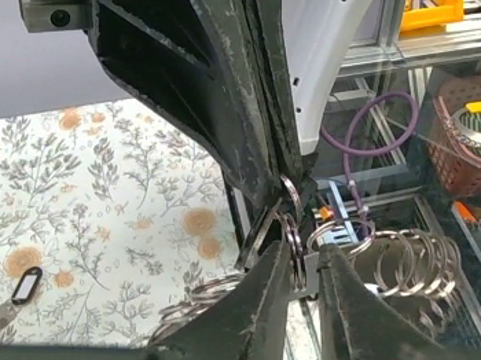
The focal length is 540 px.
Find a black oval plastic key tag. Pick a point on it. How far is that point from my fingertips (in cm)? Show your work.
Where the fingertips would meet: at (296, 252), depth ≈ 14.9 cm
Black oval plastic key tag: at (29, 280), depth ≈ 58.7 cm
Forward = object depth - fingertip depth = 58.7 - 14.9 = 43.8 cm
Right of the fingertips ≈ -30.7 cm
Down from the fingertips ≈ 8.7 cm
Straight-line distance = √(forward² + right² + down²) = √(43.8² + (-30.7)² + 8.7²) = 54.2 cm
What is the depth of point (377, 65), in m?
0.85
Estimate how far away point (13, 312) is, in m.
0.57
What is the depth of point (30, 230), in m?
0.63
